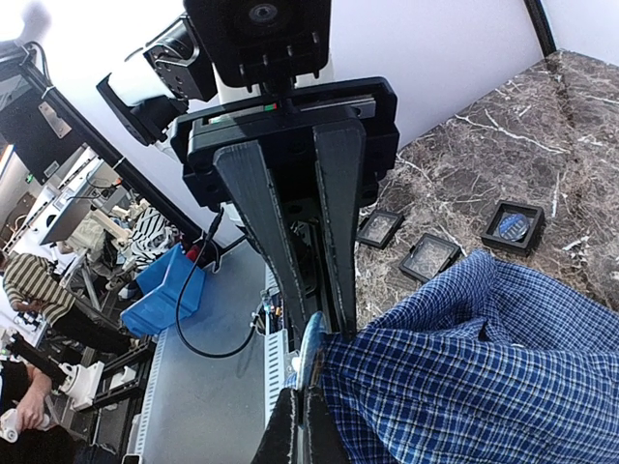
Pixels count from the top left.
1. how far away is point <132, 28> from the camera in this shot
Round it. Write numbers in words.
Twenty-one inches.
2. Quick one: depth of point <572, 151>? Round it. Write numbers in words.
Fifteen inches.
3. camera to point <130, 304> distance pls
Round it. Write numbers in words.
Thirty-four inches.
